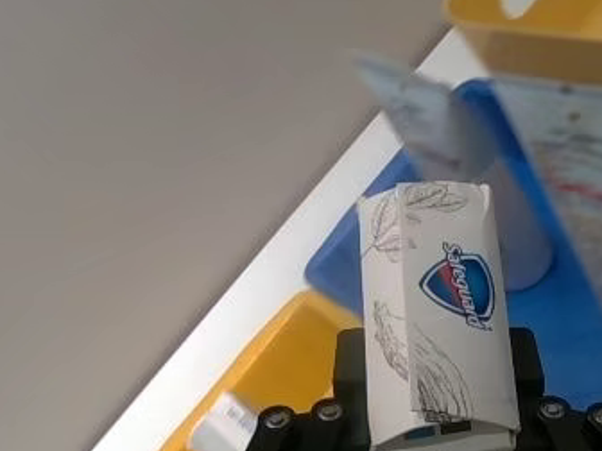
**Question:** How far away does pixel (217, 410) sit from the point where this was shot?
**Answer:** 415 mm

**Question:** What distance separates the pack at pixel (439, 324) from pixel (217, 410)?
**Answer:** 294 mm

**Question:** Identify whichever of the pack at pixel (439, 324) and pixel (314, 43) lies farther from the camera.
**Answer:** Pixel (314, 43)

**Question:** What's the 3D distance pixel (525, 444) to pixel (389, 344)?
**Answer:** 35 mm

